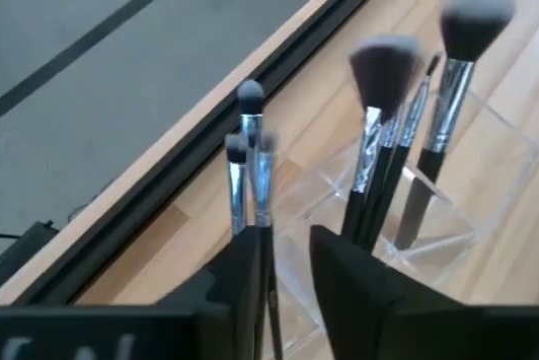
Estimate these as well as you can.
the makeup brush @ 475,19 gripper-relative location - right: 8.3 cm, up: 7.4 cm, forward: 5.8 cm
